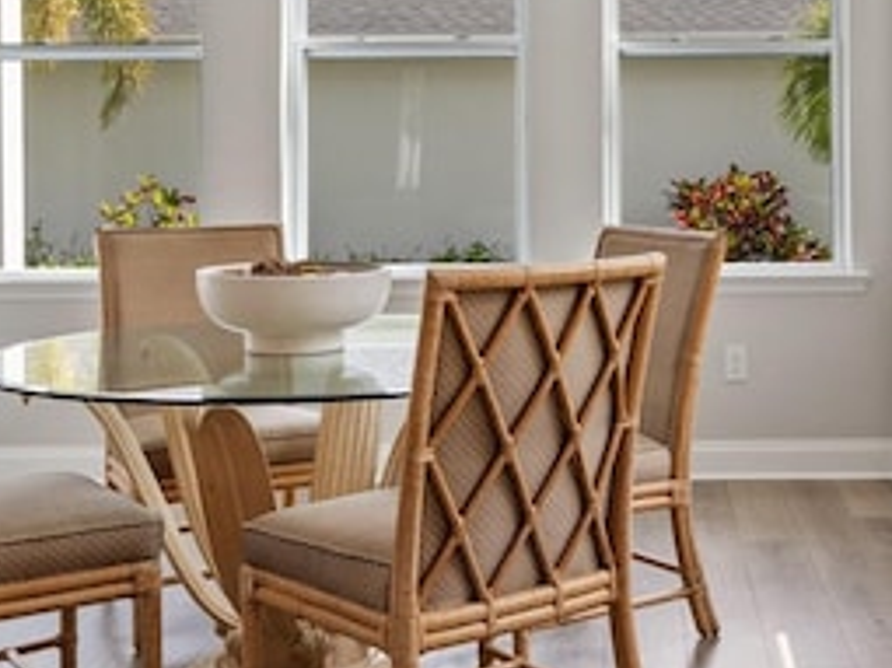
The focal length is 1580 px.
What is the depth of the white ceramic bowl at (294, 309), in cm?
303.7
